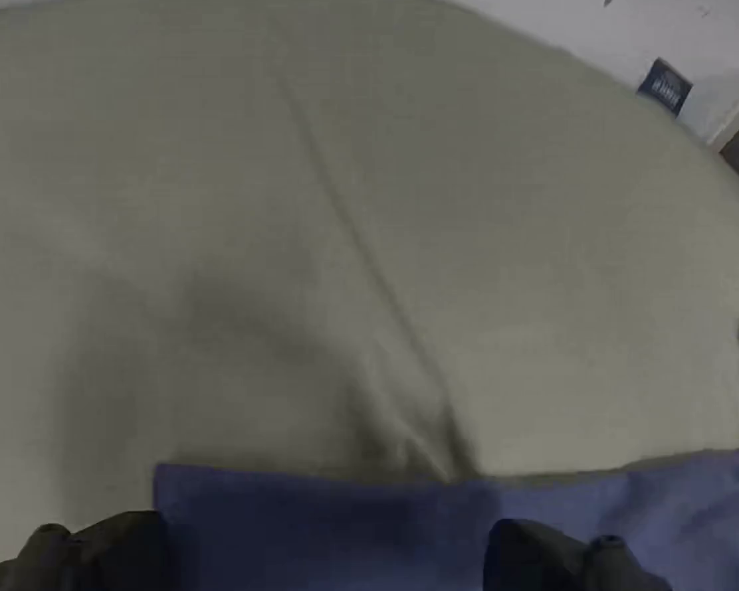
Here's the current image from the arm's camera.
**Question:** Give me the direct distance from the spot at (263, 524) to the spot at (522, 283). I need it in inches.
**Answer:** 6.5

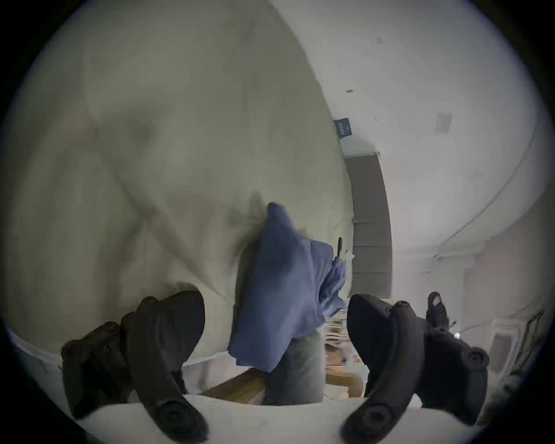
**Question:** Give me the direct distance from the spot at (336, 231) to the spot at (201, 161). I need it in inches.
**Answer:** 22.5

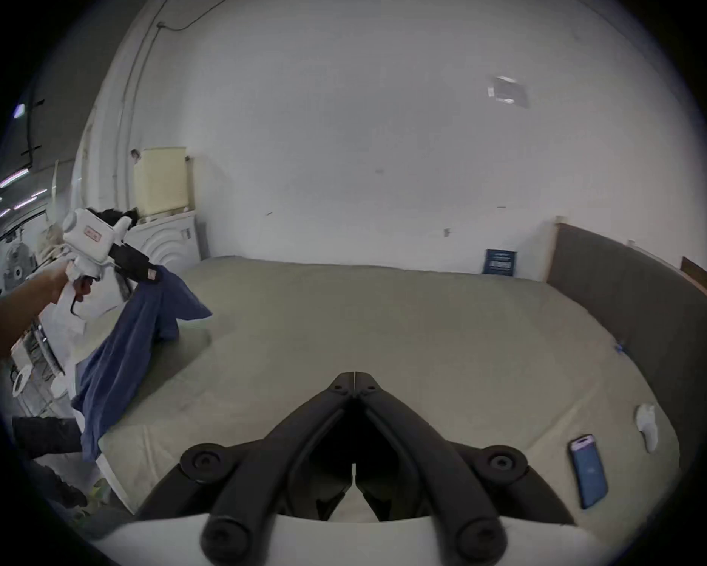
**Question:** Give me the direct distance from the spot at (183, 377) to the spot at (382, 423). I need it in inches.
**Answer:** 20.6

